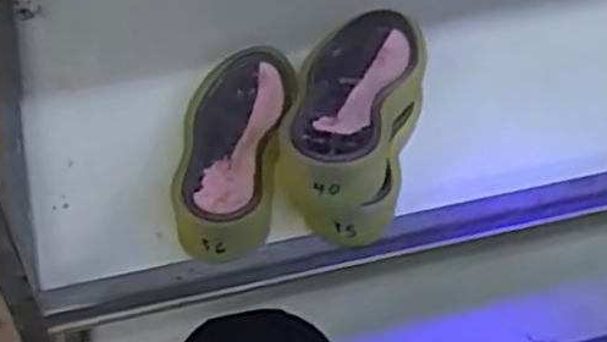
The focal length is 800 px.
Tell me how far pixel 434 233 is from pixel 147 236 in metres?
0.28

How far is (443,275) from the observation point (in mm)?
1191

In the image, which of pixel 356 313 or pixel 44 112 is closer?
pixel 44 112

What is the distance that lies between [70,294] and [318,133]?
252mm

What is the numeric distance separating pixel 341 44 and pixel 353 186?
8.99 inches

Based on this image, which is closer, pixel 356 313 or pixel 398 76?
pixel 398 76

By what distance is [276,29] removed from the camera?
1.04 metres

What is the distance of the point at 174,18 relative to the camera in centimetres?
101.5

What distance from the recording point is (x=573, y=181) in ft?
2.60

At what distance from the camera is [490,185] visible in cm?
77.7

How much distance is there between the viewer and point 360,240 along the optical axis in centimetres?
71.0

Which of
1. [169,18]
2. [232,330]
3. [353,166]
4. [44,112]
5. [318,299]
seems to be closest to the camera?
[353,166]

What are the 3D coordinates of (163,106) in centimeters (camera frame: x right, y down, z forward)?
(-14.2, -6.5, 80.5)

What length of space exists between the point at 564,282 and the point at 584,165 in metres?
0.38

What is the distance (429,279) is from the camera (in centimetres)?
118.8

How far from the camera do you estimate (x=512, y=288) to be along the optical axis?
1191 millimetres

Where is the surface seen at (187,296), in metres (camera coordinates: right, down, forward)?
(-0.102, 0.110, 0.702)

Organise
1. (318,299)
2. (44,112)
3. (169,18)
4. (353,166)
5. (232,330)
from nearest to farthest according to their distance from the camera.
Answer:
(353,166), (232,330), (44,112), (169,18), (318,299)

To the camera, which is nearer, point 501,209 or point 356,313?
point 501,209

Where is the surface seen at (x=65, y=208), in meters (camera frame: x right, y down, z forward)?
(-0.228, 0.036, 0.754)

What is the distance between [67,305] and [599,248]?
2.719 ft

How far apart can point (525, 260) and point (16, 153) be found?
75.8 centimetres

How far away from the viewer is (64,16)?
958 mm
